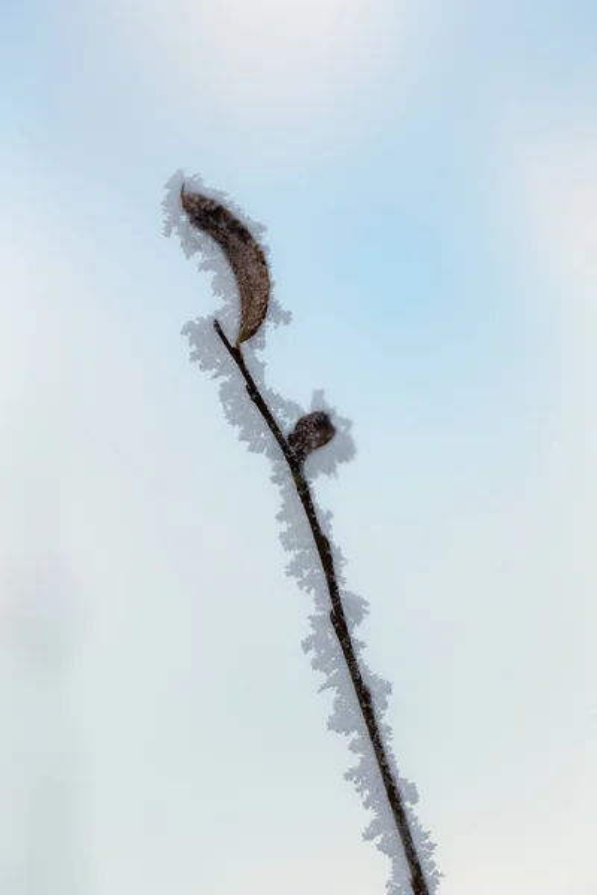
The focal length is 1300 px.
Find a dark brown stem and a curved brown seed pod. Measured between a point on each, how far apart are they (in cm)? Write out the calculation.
Dark brown stem: at (339, 625), depth ≈ 19.6 cm
Curved brown seed pod: at (236, 257), depth ≈ 21.9 cm
Difference across the image ≈ 6.1 cm
Depth difference = 21.9 − 19.6 = 2.3 cm
Total distance = √(difference across the image² + depth difference²) = √(6.1² + 2.3²) = 6.5 cm
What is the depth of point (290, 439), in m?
0.209
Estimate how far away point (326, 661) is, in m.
0.228
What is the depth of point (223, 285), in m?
0.229
